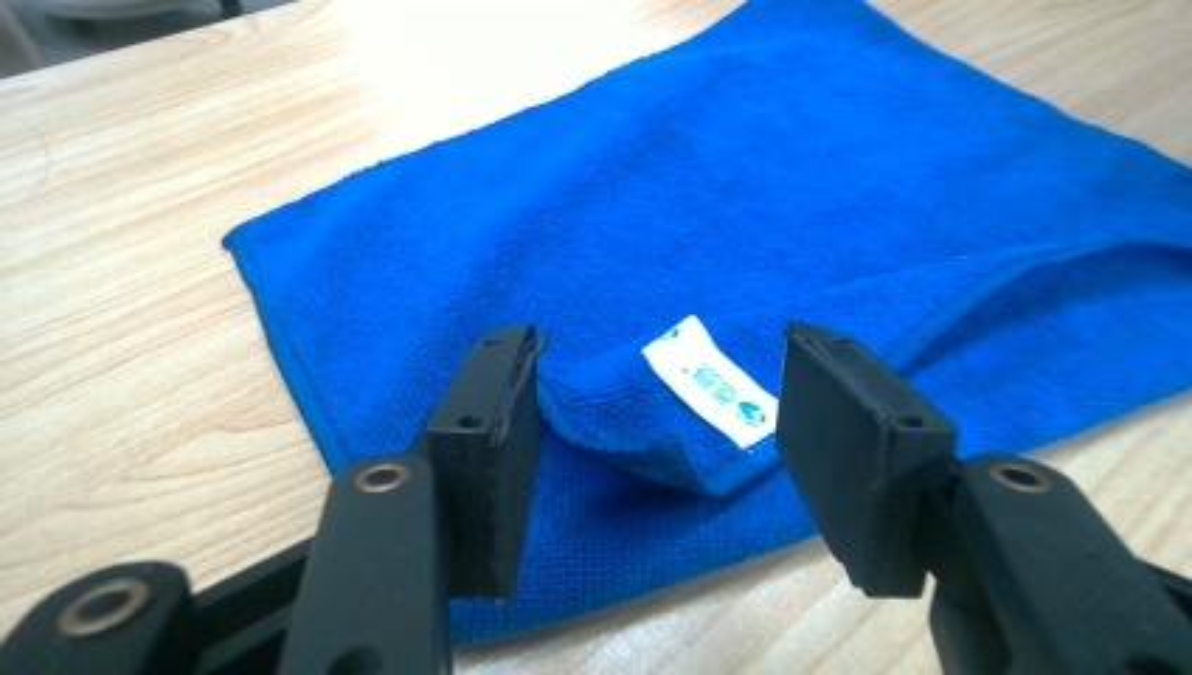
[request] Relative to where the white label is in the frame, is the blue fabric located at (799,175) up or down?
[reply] up
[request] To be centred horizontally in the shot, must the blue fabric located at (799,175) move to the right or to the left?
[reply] left
